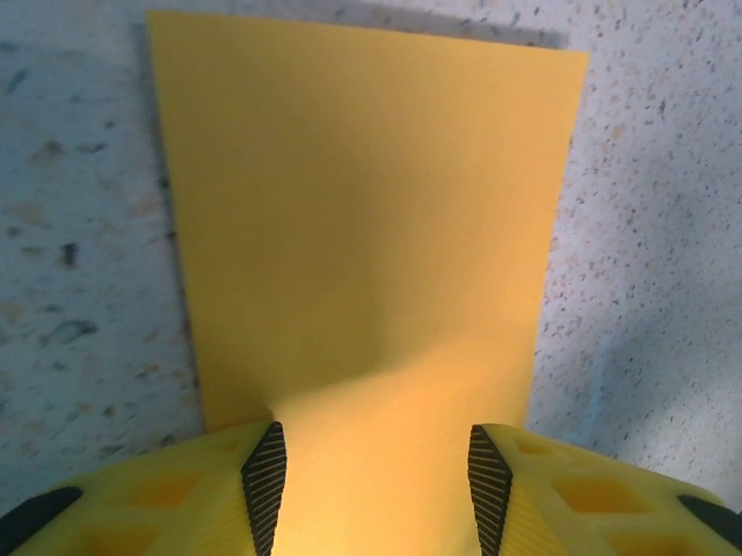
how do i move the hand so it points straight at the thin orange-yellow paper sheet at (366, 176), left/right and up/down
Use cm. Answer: You'd go 0 cm to the left and 5 cm up.
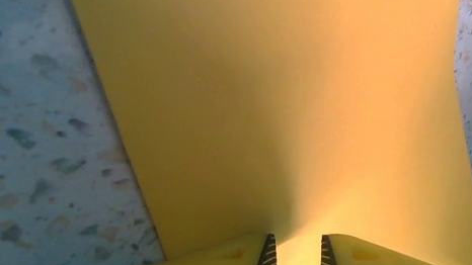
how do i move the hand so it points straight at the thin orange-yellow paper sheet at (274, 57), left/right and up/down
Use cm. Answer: You'd go 0 cm to the left and 5 cm up.
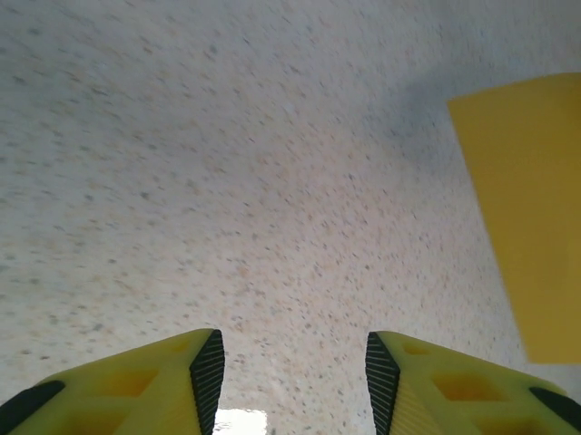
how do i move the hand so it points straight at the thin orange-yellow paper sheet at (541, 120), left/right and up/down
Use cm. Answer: You'd go 14 cm to the right and 3 cm up.
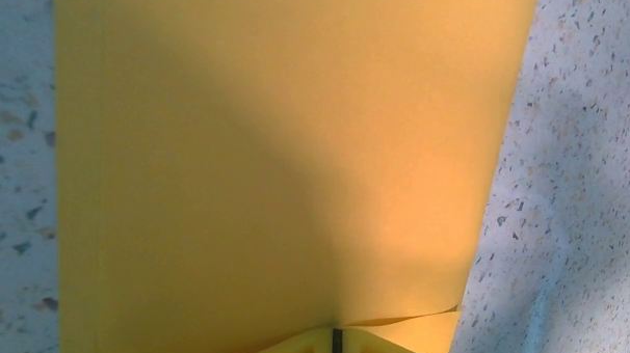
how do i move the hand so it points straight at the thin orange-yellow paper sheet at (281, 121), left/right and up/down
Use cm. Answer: You'd go 1 cm to the left and 5 cm up.
